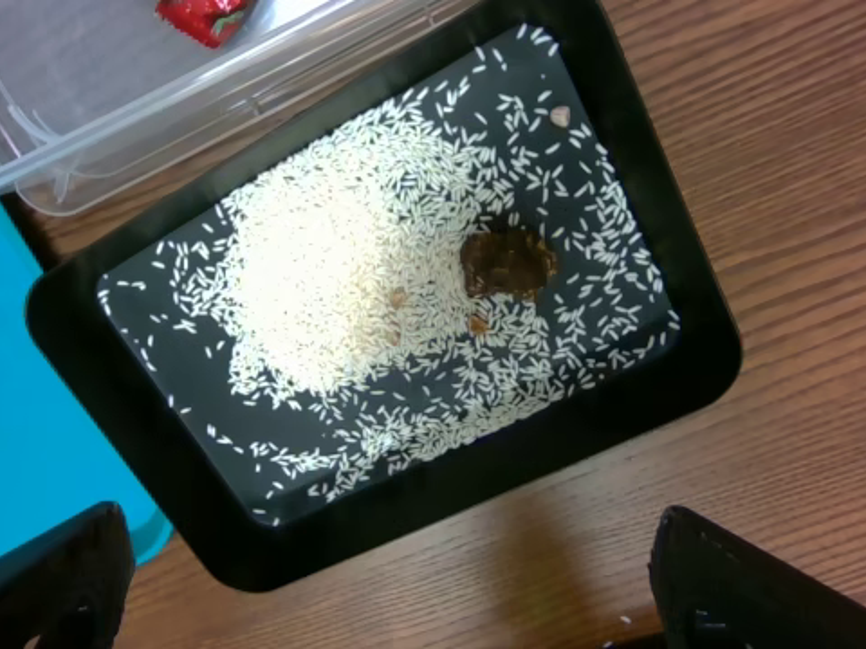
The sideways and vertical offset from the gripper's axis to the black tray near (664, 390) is 0.129 meters to the right and 0.072 meters down.
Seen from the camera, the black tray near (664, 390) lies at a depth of 0.274 meters.
